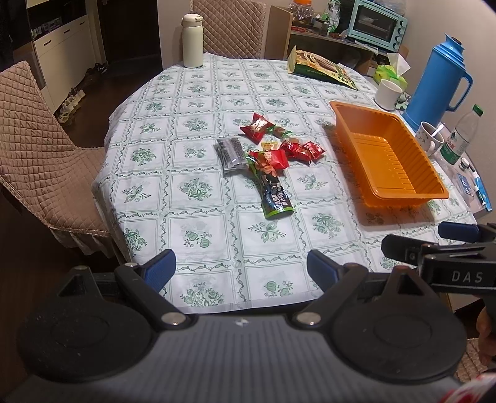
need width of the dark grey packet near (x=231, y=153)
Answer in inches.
1.7 inches
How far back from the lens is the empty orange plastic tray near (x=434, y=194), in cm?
31.6 centimeters
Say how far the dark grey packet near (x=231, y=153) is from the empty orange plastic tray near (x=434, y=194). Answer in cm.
38.8 centimeters
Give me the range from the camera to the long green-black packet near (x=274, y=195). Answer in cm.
35.2 centimeters
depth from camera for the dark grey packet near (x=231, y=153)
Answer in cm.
39.0 centimeters
